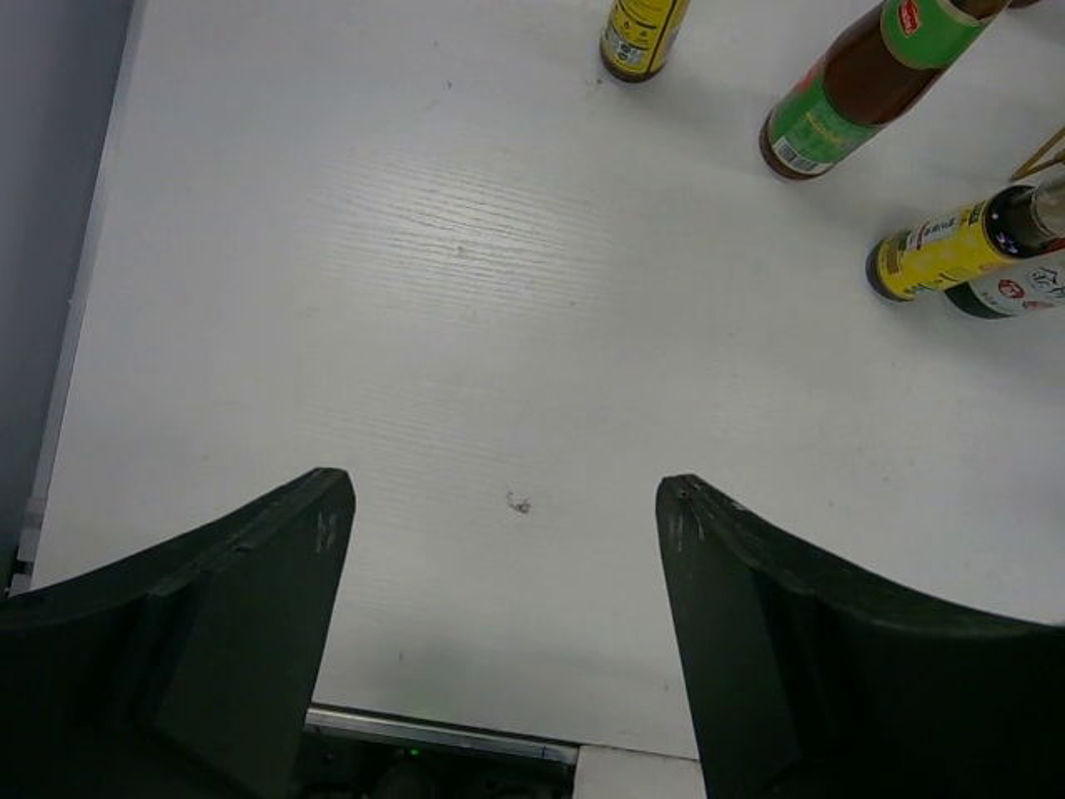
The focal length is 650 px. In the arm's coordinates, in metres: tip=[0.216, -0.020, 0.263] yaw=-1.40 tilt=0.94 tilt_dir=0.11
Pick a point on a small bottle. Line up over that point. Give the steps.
Small bottle: pixel (1015, 225)
Where the gripper would land: (487, 462)
Gap right in the picture ≈ 0.247 m
Gap up in the picture ≈ 0.113 m
Picture right, in the arm's axes = (cos(yaw), sin(yaw)) = (cos(-1.40), sin(-1.40)) = (0.170, -0.985)
Picture up, in the arm's axes = (-sin(yaw), cos(yaw)) = (0.985, 0.170)
Move = gap right * picture right + gap up * picture up = 0.247 * (0.170, -0.985) + 0.113 * (0.985, 0.170) = (0.153, -0.224) m
Target = tip + move = (0.216, -0.020) + (0.153, -0.224) = (0.369, -0.244) m
Distance to move = sqrt(0.153^2 + (-0.224)^2) = 0.271 m
Lined up before the move (within 0.02 m)? 0.271 >= 0.02, so no
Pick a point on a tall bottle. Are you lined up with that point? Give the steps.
Tall bottle: pixel (901, 49)
Where the gripper would land: (487, 462)
Gap right in the picture ≈ 0.182 m
Gap up in the picture ≈ 0.186 m
Picture right, in the arm's axes = (cos(yaw), sin(yaw)) = (cos(-1.40), sin(-1.40)) = (0.170, -0.985)
Picture up, in the arm's axes = (-sin(yaw), cos(yaw)) = (0.985, 0.170)
Move = gap right * picture right + gap up * picture up = 0.182 * (0.170, -0.985) + 0.186 * (0.985, 0.170) = (0.214, -0.148) m
Target = tip + move = (0.216, -0.020) + (0.214, -0.148) = (0.430, -0.168) m
Distance to move = sqrt(0.214^2 + (-0.148)^2) = 0.260 m
Lined up (within 0.02 m)? 0.260 >= 0.02, so no
